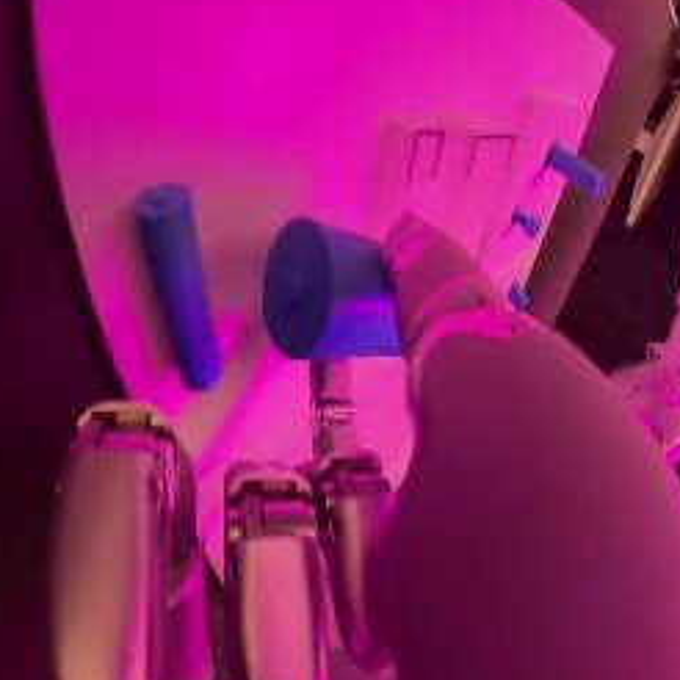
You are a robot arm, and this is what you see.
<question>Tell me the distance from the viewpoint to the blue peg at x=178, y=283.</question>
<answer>About 9.1cm.</answer>
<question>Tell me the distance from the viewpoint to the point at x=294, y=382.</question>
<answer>About 17.4cm.</answer>
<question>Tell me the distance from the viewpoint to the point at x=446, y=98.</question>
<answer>About 15.0cm.</answer>
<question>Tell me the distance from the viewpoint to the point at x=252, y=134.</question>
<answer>About 10.4cm.</answer>
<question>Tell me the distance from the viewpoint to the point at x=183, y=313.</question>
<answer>About 9.6cm.</answer>
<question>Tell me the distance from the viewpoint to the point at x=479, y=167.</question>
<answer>About 16.6cm.</answer>
